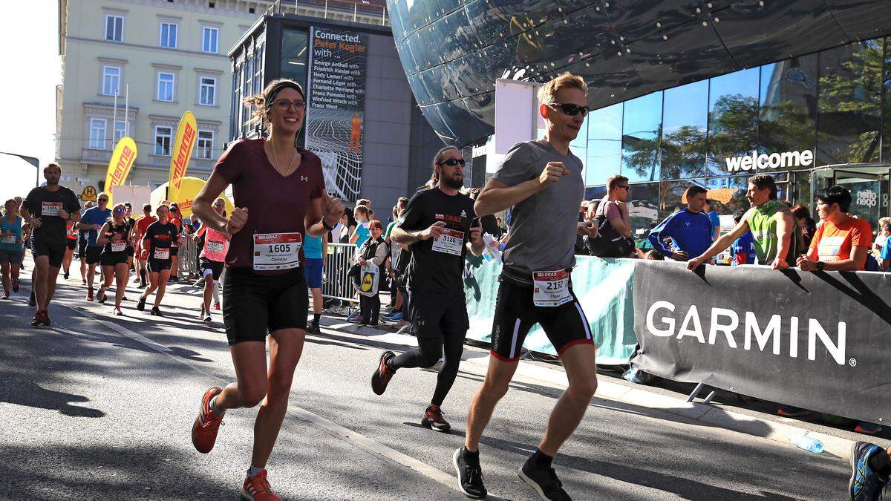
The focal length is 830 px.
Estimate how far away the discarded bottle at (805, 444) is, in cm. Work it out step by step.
Edges: (790, 437), (823, 449)
Real size ≈ 24.8 cm
Size in pixels = √((823 - 790)² + (449 - 437)²) = 35 px
Depth = focal length × real size / size in pixels = 830 × 24.8 / 35 = 588.1 cm
